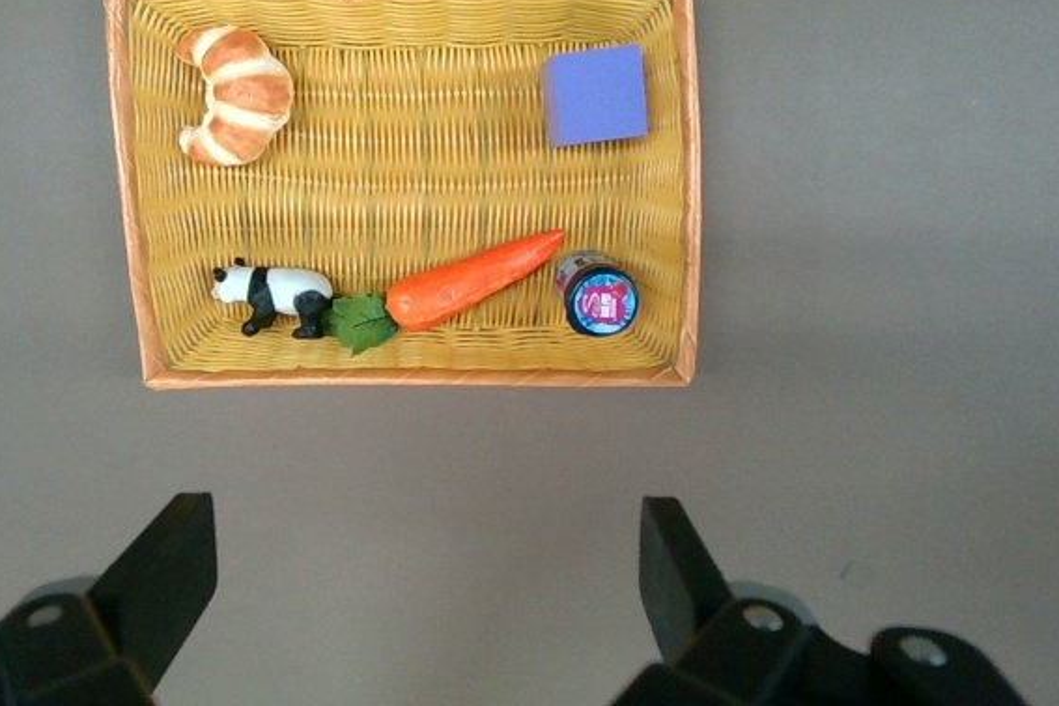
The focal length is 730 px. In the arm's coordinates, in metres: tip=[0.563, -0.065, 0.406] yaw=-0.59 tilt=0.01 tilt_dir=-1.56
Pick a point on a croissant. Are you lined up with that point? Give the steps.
Croissant: pixel (249, 84)
Spot straight below the gripper: (457, 303)
Gap right in the image ≈ -0.140 m
Gap up in the image ≈ 0.158 m
Image right, in the arm's axes = (cos(yaw), sin(yaw)) = (cos(-0.59), sin(-0.59)) = (0.831, -0.556)
Image up, in the arm's axes = (-sin(yaw), cos(yaw)) = (0.556, 0.831)
Move = gap right × image right + gap up × image up = -0.140 × (0.831, -0.556) + 0.158 × (0.556, 0.831) = (-0.028, 0.209) m
Target = tip + move = (0.563, -0.065) + (-0.028, 0.209) = (0.535, 0.144) m
Length of the move = √((-0.028)² + 0.209²) = 0.211 m
Lined up (within 0.02 m)? 0.211 ≥ 0.02, so no
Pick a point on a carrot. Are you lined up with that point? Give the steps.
Carrot: pixel (423, 299)
Spot straight below the gripper: (457, 303)
Gap right in the image ≈ -0.025 m
Gap up in the image ≈ 0.004 m
Image right, in the arm's axes = (cos(yaw), sin(yaw)) = (cos(-0.59), sin(-0.59)) = (0.831, -0.556)
Image up, in the arm's axes = (-sin(yaw), cos(yaw)) = (0.556, 0.831)
Move = gap right × image right + gap up × image up = -0.025 × (0.831, -0.556) + 0.004 × (0.556, 0.831) = (-0.019, 0.017) m
Target = tip + move = (0.563, -0.065) + (-0.019, 0.017) = (0.544, -0.048) m
Length of the move = √((-0.019)² + 0.017²) = 0.025 m
Lined up (within 0.02 m)? 0.025 ≥ 0.02, so no
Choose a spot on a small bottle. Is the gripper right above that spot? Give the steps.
Small bottle: pixel (598, 290)
Spot straight below the gripper: (457, 303)
Gap right in the image ≈ 0.094 m
Gap up in the image ≈ 0.015 m
Image right, in the arm's axes = (cos(yaw), sin(yaw)) = (cos(-0.59), sin(-0.59)) = (0.831, -0.556)
Image up, in the arm's axes = (-sin(yaw), cos(yaw)) = (0.556, 0.831)
Move = gap right × image right + gap up × image up = 0.094 × (0.831, -0.556) + 0.015 × (0.556, 0.831) = (0.086, -0.040) m
Target = tip + move = (0.563, -0.065) + (0.086, -0.040) = (0.649, -0.105) m
Length of the move = √(0.086² + (-0.040)²) = 0.095 m
Lined up (within 0.02 m)? 0.095 ≥ 0.02, so no
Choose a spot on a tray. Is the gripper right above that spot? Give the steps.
Tray: pixel (411, 163)
Spot straight below the gripper: (457, 303)
Gap right in the image ≈ -0.033 m
Gap up in the image ≈ 0.104 m
Image right, in the arm's axes = (cos(yaw), sin(yaw)) = (cos(-0.59), sin(-0.59)) = (0.831, -0.556)
Image up, in the arm's axes = (-sin(yaw), cos(yaw)) = (0.556, 0.831)
Move = gap right × image right + gap up × image up = -0.033 × (0.831, -0.556) + 0.104 × (0.556, 0.831) = (0.030, 0.105) m
Target = tip + move = (0.563, -0.065) + (0.030, 0.105) = (0.593, 0.040) m
Length of the move = √(0.030² + 0.105²) = 0.109 m
Lined up (within 0.02 m)? 0.109 ≥ 0.02, so no
